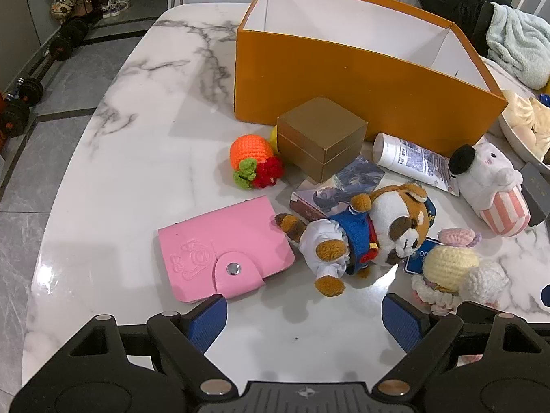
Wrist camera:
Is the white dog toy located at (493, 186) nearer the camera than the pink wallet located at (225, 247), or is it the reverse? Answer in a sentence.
Comparing how far the white dog toy located at (493, 186) and the pink wallet located at (225, 247) are from the camera, the nearer is the pink wallet.
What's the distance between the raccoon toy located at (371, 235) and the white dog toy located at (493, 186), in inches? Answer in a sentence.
As the crow flies, the raccoon toy located at (371, 235) to the white dog toy located at (493, 186) is 7.5in.
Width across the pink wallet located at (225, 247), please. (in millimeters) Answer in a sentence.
Measured across, the pink wallet located at (225, 247) comes to 102mm.
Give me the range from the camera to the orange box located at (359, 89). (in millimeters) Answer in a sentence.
The orange box located at (359, 89) lies at roughly 272mm from the camera.
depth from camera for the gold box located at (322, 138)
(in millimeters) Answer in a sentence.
The gold box located at (322, 138) is at a depth of 248mm.
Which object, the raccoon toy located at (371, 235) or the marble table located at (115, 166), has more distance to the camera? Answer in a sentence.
Given the raccoon toy located at (371, 235) and the marble table located at (115, 166), the farther one from the lens is the marble table.
